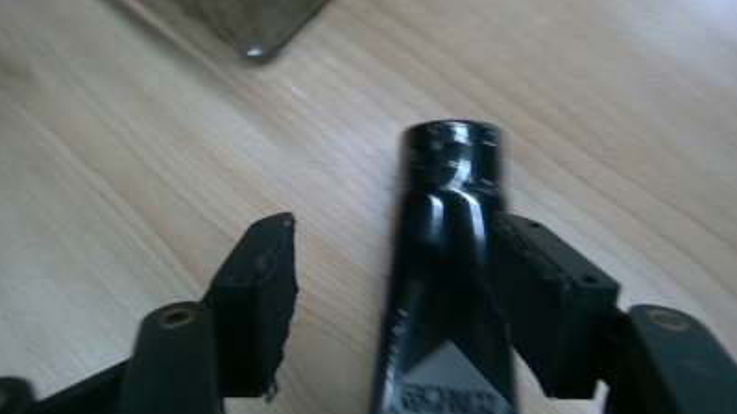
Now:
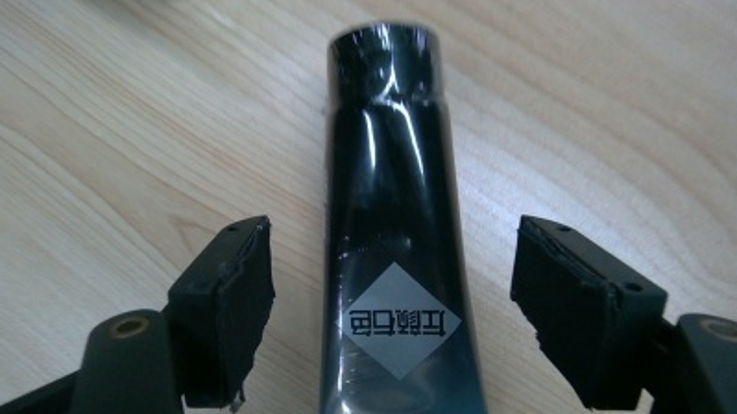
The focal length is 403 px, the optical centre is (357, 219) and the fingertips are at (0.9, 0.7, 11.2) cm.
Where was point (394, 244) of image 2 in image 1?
[449, 320]
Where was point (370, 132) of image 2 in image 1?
[435, 214]
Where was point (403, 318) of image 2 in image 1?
[454, 399]
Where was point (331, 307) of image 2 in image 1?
[381, 375]
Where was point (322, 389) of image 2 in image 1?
out of view
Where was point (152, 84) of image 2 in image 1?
[227, 143]
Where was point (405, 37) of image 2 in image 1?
[475, 135]
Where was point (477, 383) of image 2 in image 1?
out of view
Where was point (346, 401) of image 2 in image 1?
out of view
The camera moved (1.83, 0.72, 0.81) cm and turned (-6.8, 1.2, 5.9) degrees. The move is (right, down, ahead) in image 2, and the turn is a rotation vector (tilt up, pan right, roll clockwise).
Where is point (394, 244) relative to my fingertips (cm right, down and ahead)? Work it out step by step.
Same point in image 1: (449, 320)
Lens distortion: small
Corrected for the turn = (449, 320) rotated by (6.8, -1.2, -5.9) degrees = (446, 261)
Parallax in x = 446 - 394 = 52 px
Pixels from centre = 446 - 357 = 89 px
Depth = (focal length * move right - pixels from centre * move ahead) / parallax = (403 * 1.83 - 89 * 0.81) / 52 = (737.49 - 72.09) / 52 = 665.4 / 52 = 12.8 cm
Right of the camera = (x - centre x) * depth / focal length = (394 - 357) * 12.8 / 403 = 1.2 cm
Down from the camera = (y - centre y) * depth / focal length = (244 - 219) * 12.8 / 403 = 0.8 cm
Offset = (right, down, depth) - fingertips = (1.2, 0.8, 12.8) - (0.9, 0.7, 11.2) = (0.3, 0.1, 1.6) cm
Between the fingers? maybe
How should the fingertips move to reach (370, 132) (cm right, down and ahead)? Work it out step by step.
Same point in image 1: (435, 214)
Lens distortion: small
Corrected for the turn = (435, 214) rotated by (6.8, -1.2, -5.9) degrees = (424, 158)
Parallax in x = 424 - 370 = 54 px
Pixels from centre = 424 - 357 = 67 px
Depth = (focal length * move right - pixels from centre * move ahead) / parallax = (403 * 1.83 - 67 * 0.81) / 54 = (737.49 - 54.27) / 54 = 683.22 / 54 = 12.7 cm
Right of the camera = (x - centre x) * depth / focal length = (370 - 357) * 12.7 / 403 = 0.4 cm
Down from the camera = (y - centre y) * depth / focal length = (132 - 219) * 12.7 / 403 = -2.7 cm
Offset = (right, down, depth) - fingertips = (0.4, -2.7, 12.7) - (0.9, 0.7, 11.2) = (-0.5, -3.4, 1.5) cm
Between the fingers? no
